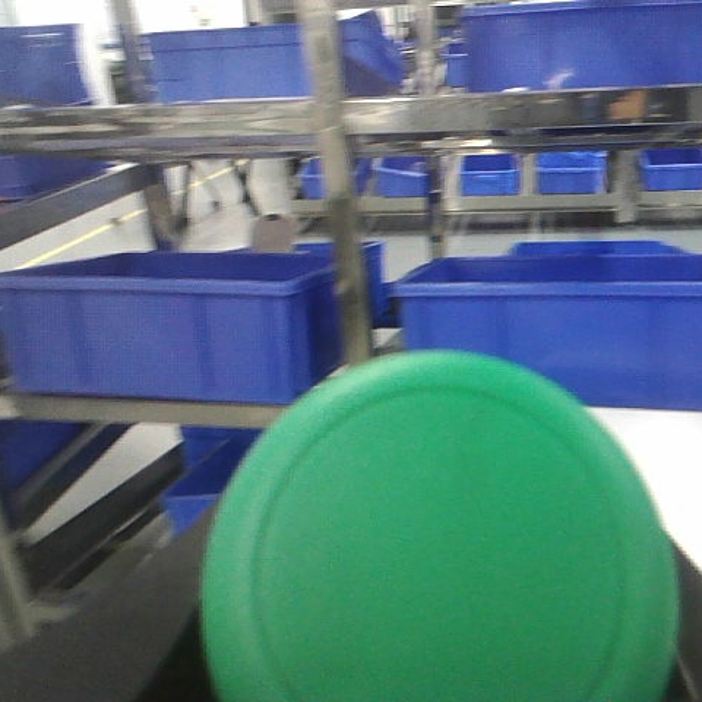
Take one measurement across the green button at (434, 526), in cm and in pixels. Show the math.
Real span ≈ 4.3 cm
Edge pixels: (211, 526), (663, 526)
Apparent span = 663 - 211 = 452 px
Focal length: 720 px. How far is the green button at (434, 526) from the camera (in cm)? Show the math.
Distance from the camera = focal length × real span / apparent span = 720 × 4.3 / 452 = 6.8 cm
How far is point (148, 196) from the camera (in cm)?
166.5
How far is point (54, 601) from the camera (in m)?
1.261
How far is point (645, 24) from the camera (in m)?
1.121
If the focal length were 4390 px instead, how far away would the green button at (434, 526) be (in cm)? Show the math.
Distance from the camera = focal length × real span / apparent span = 4390 × 4.3 / 452 = 41.8 cm
